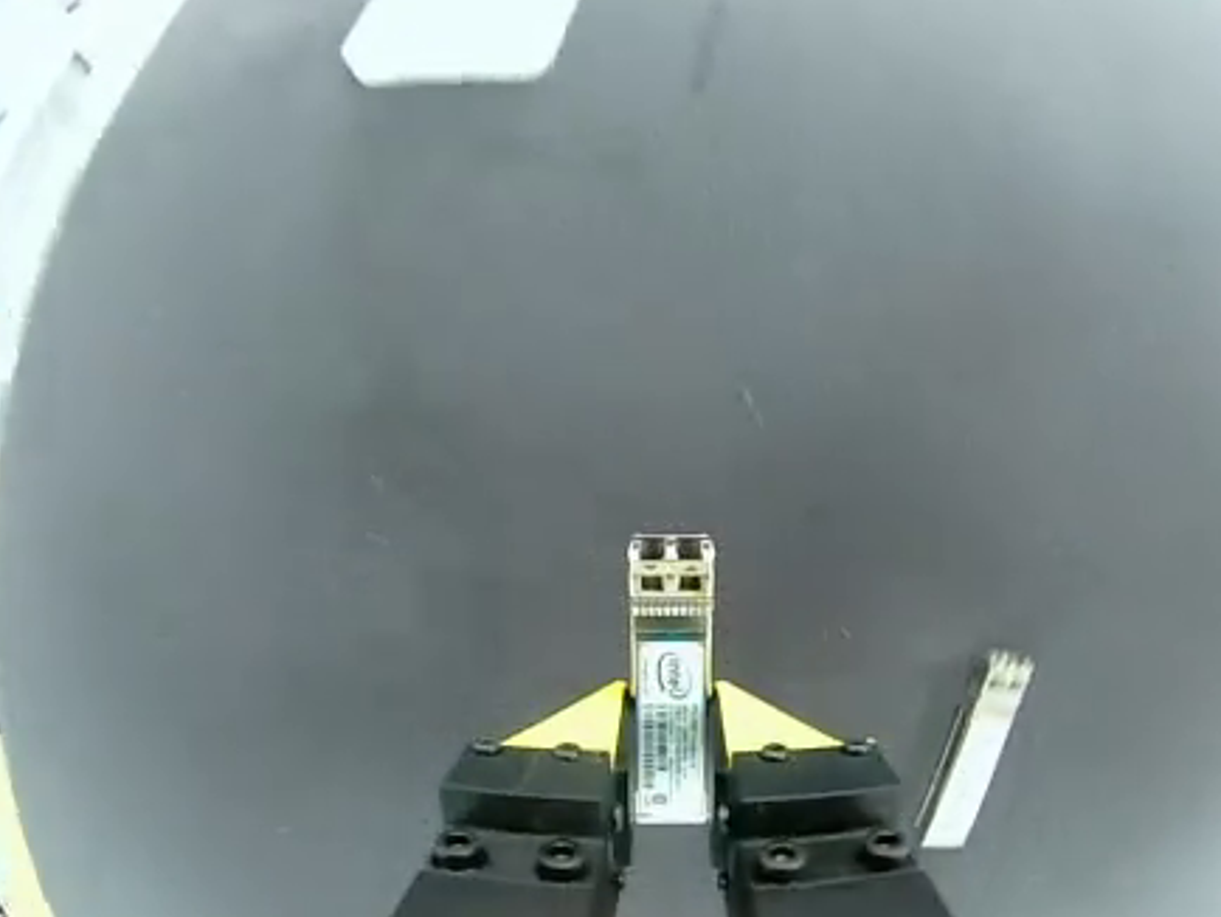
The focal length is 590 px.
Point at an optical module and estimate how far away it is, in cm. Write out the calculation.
Pixel: (670, 625)
Opposite edges: (628, 680), (713, 680)
Span in the image = 713 − 628 = 85 px
Real span ≈ 1.6 cm
Depth = focal length × real span / span in the image = 590 × 1.6 / 85 = 11.1 cm
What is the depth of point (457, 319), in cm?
15.3
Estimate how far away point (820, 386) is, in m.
0.149
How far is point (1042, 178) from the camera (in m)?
0.154
